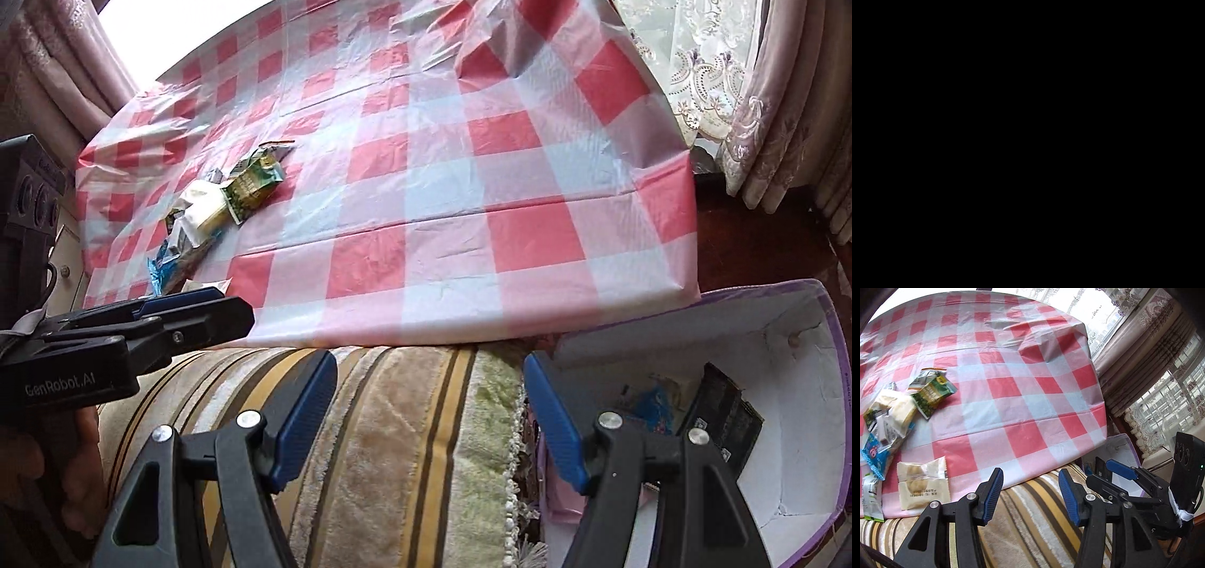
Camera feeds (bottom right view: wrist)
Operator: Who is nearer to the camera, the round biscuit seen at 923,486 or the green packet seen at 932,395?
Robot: round biscuit
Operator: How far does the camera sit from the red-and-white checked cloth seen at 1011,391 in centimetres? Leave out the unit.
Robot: 24.1
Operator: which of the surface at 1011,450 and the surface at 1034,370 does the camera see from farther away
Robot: surface at 1034,370
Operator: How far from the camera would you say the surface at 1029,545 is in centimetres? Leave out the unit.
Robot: 9.0
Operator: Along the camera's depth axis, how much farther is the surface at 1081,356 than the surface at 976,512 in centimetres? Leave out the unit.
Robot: 21.9
